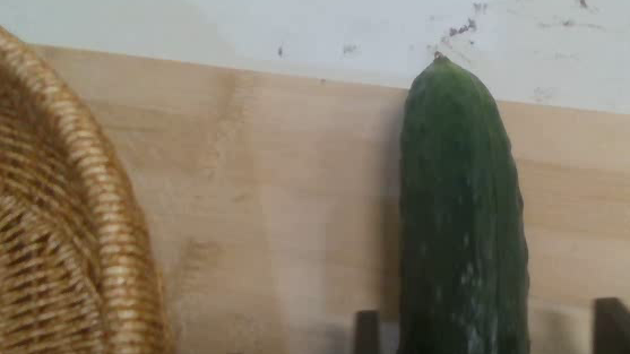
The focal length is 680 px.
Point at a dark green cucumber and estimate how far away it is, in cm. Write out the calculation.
Pixel: (464, 352)
Opposite edges: (400, 249), (526, 249)
Size in pixels = 526 - 400 = 126 px
Actual size ≈ 3.7 cm
Depth = focal length * actual size / size in pixels = 680 * 3.7 / 126 = 20.0 cm
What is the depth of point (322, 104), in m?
0.264
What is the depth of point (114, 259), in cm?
16.8
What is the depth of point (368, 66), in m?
0.283
